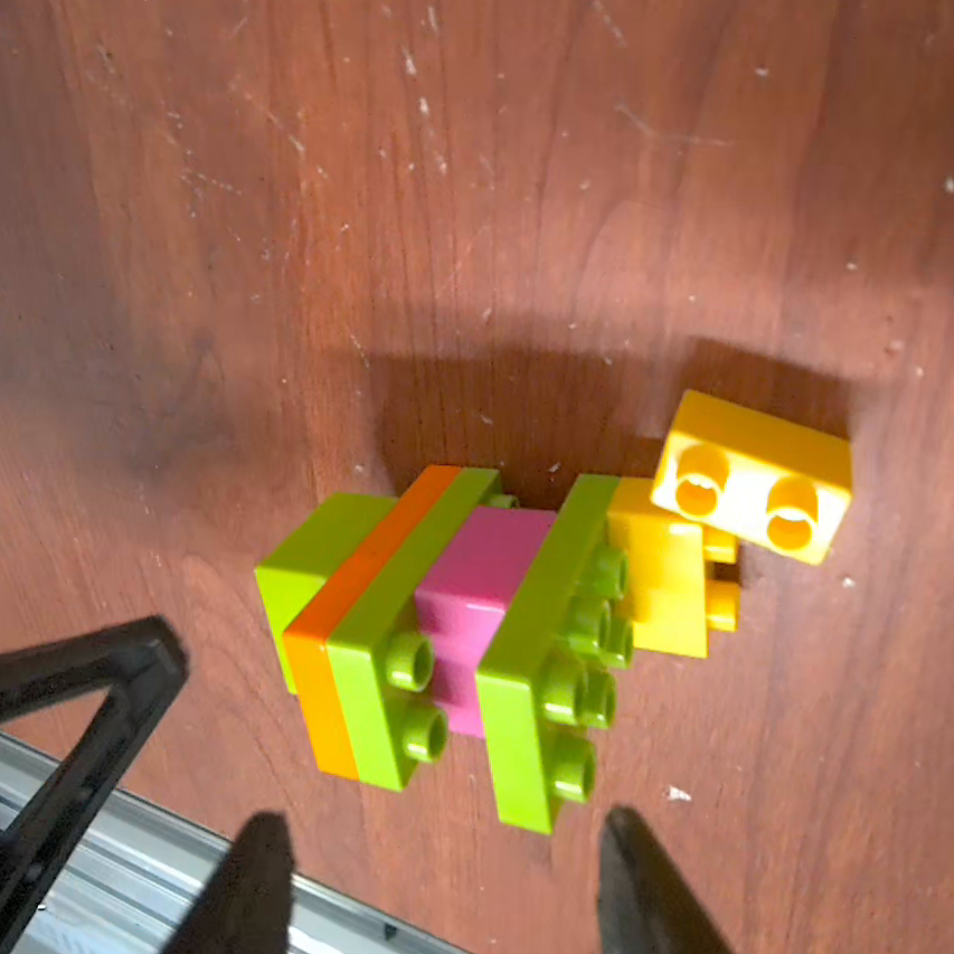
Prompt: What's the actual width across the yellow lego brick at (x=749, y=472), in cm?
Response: Somewhere near 2.2 centimetres.

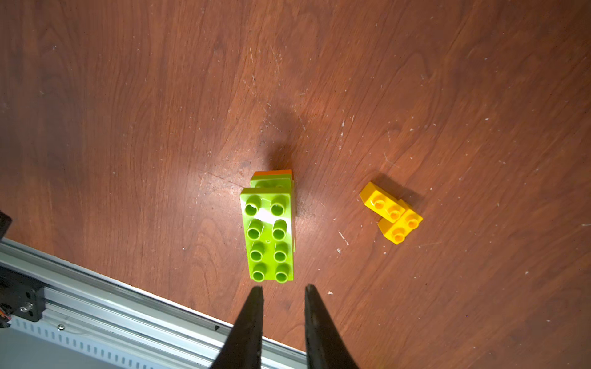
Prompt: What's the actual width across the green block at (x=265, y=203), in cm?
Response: Somewhere near 3.2 centimetres.

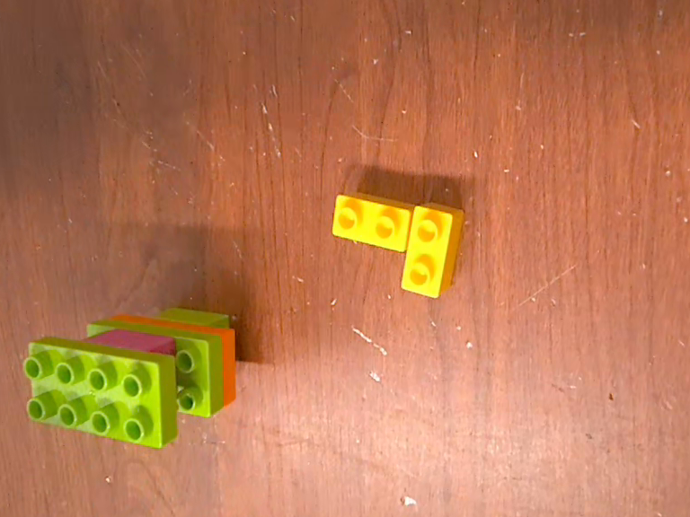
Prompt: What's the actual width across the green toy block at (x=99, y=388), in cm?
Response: Somewhere near 3.7 centimetres.

